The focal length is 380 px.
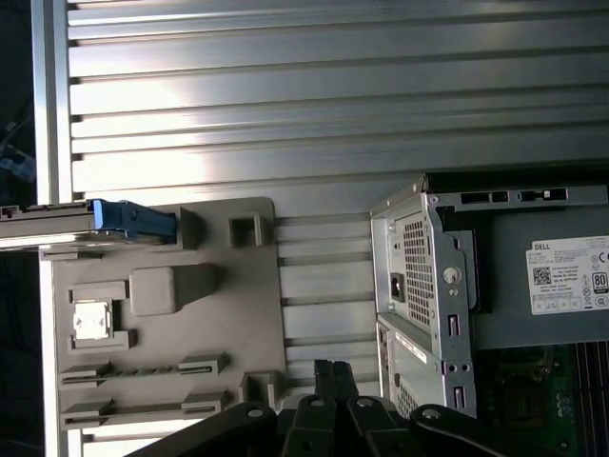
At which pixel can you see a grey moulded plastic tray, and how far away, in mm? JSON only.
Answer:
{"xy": [258, 287], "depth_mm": 367}

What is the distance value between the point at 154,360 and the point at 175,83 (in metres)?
0.278

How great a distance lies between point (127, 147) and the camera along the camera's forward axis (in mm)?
379

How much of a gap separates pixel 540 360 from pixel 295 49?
0.386 m

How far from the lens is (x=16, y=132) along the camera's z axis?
119.5 cm

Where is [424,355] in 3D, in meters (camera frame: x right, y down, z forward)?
(0.072, 0.073, 0.224)

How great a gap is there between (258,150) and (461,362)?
10.60 inches

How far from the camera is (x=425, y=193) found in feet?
0.689

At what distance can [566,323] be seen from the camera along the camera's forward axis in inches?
8.50

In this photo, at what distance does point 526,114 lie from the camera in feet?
1.254

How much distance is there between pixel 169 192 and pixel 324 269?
0.173 m

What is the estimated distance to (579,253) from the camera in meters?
0.218

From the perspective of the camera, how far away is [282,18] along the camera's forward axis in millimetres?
386

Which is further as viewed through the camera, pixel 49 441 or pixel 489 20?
pixel 489 20

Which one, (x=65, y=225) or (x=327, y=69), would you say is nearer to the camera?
(x=65, y=225)

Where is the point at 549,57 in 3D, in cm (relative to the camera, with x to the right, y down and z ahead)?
(25.4, -18.2, 38.5)

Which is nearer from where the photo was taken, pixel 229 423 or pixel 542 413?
pixel 229 423

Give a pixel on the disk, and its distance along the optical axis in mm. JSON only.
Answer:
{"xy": [115, 219], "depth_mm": 219}

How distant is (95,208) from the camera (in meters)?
0.210
